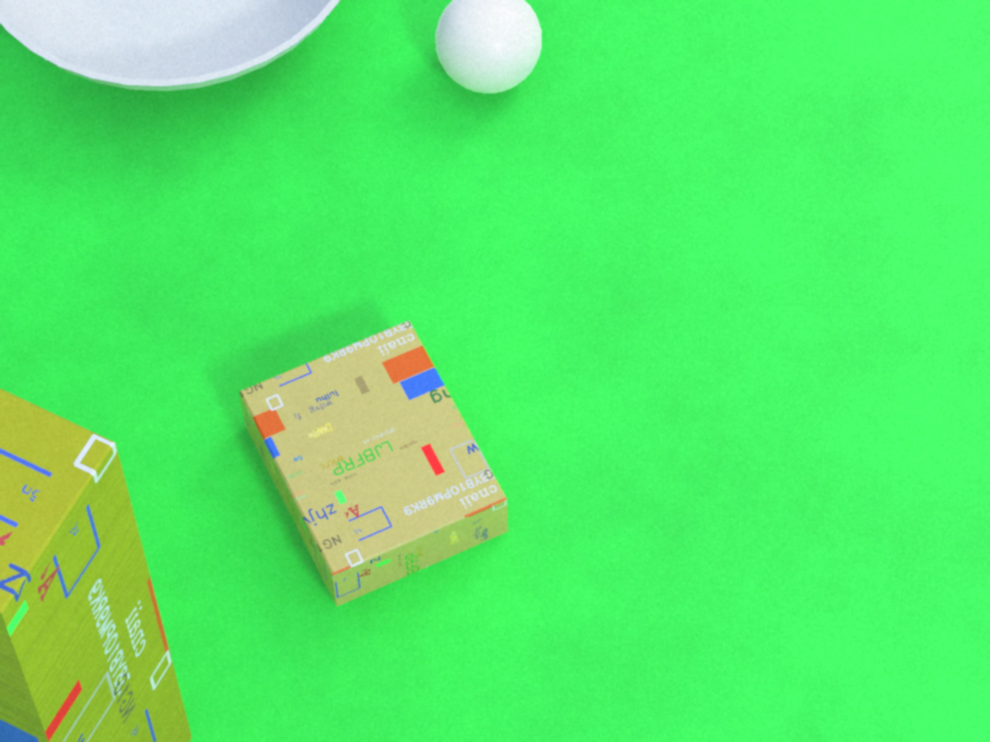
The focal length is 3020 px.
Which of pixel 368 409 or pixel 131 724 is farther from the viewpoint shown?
pixel 368 409

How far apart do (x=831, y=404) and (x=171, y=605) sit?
10.30 inches

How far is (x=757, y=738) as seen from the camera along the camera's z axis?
3.560ft

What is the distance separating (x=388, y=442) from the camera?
111.6 centimetres

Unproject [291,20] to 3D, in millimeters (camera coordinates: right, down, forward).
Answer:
(-83, -143, 1230)

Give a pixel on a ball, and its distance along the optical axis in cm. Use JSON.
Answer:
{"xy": [488, 42], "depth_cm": 119.2}

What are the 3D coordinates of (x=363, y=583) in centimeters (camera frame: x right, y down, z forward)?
(-4.8, 7.8, 110.7)

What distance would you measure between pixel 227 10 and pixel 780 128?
0.233 m

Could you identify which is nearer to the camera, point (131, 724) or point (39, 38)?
point (131, 724)

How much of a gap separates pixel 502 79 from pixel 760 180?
0.110 meters

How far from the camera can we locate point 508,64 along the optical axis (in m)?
1.197

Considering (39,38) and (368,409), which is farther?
(39,38)

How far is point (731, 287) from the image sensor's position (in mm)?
1179

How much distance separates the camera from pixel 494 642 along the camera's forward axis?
1.105 m

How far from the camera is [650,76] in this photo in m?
1.229

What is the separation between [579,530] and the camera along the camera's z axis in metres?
1.127

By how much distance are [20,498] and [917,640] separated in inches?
14.64

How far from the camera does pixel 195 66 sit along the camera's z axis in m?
1.225
